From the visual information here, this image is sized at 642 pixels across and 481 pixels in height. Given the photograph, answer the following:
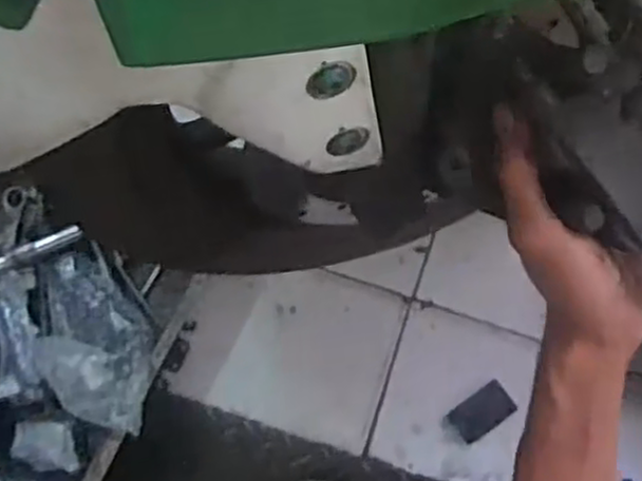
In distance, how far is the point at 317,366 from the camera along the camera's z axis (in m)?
0.736

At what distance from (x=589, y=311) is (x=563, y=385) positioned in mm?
41

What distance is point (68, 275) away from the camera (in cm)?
74.0

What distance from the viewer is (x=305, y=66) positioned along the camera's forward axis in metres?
0.311

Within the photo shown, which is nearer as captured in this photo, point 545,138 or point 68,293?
point 545,138

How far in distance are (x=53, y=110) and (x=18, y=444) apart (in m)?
0.534

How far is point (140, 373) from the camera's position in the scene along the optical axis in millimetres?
697

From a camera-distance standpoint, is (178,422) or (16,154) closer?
(16,154)

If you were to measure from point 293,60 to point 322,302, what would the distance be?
0.443m

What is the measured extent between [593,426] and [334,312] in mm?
368

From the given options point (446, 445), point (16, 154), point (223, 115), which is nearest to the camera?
point (223, 115)

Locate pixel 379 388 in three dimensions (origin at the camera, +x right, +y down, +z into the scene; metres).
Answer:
(0.056, 0.138, 0.721)

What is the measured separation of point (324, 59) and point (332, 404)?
1.565 feet

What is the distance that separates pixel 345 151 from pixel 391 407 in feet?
1.335

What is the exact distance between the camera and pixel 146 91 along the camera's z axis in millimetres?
316

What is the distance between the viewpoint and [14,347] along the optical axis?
0.768 m

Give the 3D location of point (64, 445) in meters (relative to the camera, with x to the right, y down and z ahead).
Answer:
(-0.238, 0.194, 0.771)

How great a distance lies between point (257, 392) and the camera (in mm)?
753

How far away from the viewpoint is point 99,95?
32.5 centimetres

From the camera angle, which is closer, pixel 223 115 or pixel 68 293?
pixel 223 115

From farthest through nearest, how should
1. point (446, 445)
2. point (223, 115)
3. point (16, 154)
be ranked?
point (446, 445)
point (16, 154)
point (223, 115)

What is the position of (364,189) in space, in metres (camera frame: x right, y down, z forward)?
(0.028, -0.031, 0.479)

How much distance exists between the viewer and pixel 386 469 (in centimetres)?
72.3
